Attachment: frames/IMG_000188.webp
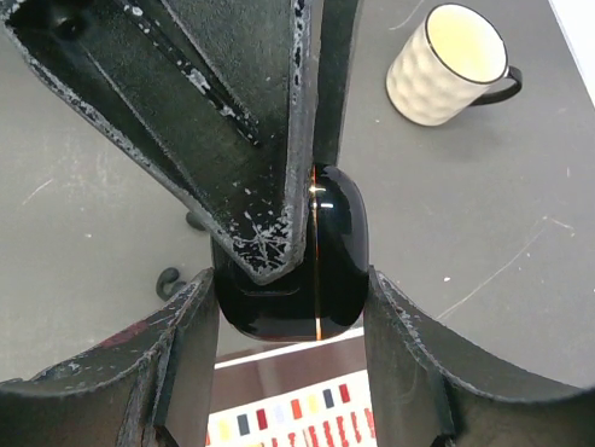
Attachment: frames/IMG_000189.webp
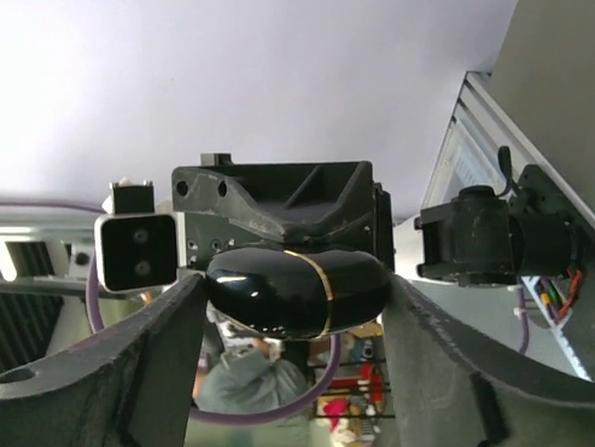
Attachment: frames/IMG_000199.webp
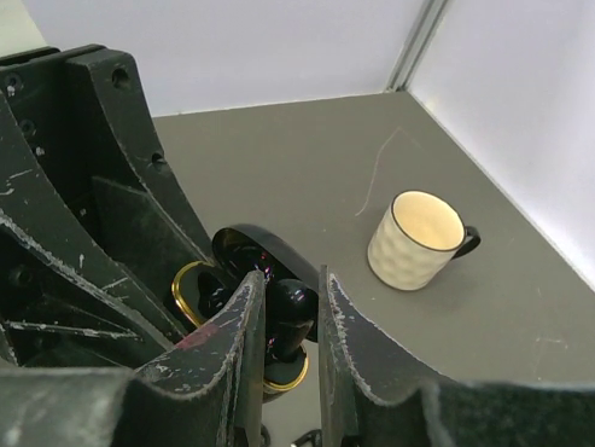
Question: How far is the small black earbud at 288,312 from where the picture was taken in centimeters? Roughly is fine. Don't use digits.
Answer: fourteen centimetres

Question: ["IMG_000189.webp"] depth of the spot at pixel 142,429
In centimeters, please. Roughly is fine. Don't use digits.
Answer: nine centimetres

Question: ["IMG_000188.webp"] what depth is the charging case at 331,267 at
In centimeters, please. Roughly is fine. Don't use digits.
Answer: thirteen centimetres

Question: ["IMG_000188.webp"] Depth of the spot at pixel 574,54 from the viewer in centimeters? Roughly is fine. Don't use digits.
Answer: sixty-two centimetres

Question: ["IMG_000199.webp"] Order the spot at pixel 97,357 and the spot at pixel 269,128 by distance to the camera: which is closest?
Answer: the spot at pixel 97,357

